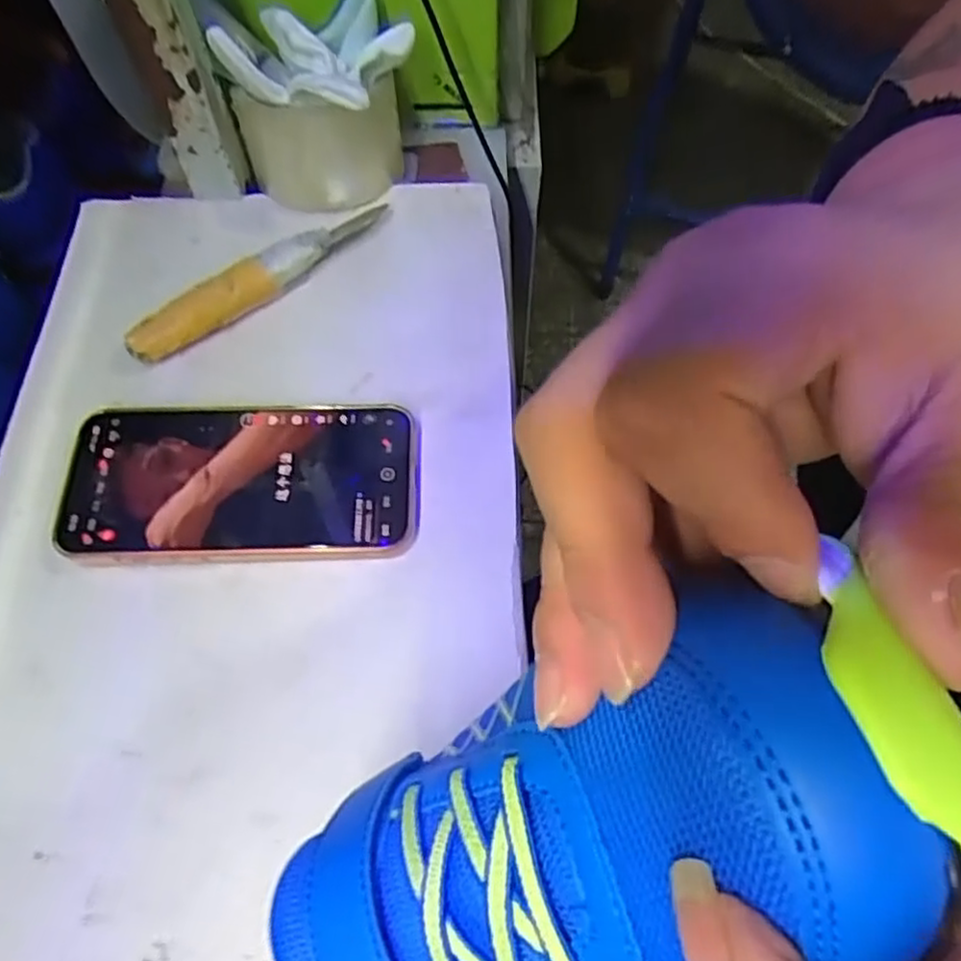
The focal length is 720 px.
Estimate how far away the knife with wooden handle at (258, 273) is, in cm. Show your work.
Opposite edges: (128, 352), (389, 206)
Real size across the line of sight ≈ 16.6 cm
Size in the image = √((389 - 128)² + (352 - 206)²) = 299 px
Distance = focal length × real size / size in the image = 720 × 16.6 / 299 = 40.0 cm
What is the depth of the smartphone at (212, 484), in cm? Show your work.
Opposite edges: (64, 486), (417, 479)
Real size across the line of sight ≈ 17.1 cm
Size in the image = √((417 - 64)² + (486 - 479)²) = 353 px
Distance = focal length × real size / size in the image = 720 × 17.1 / 353 = 34.9 cm
